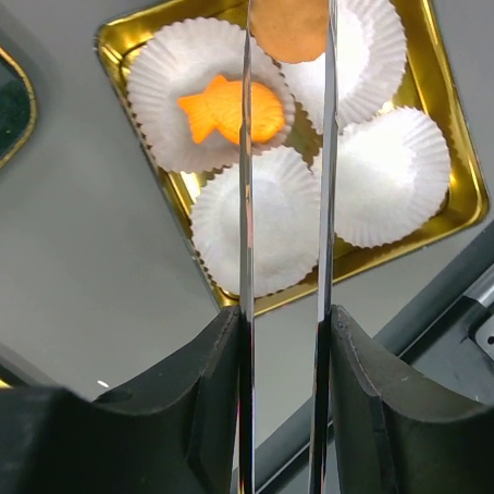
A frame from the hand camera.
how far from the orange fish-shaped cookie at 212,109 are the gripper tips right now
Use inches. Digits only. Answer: 5.9
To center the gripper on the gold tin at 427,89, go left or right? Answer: right
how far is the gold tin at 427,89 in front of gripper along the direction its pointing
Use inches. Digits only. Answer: 6.5
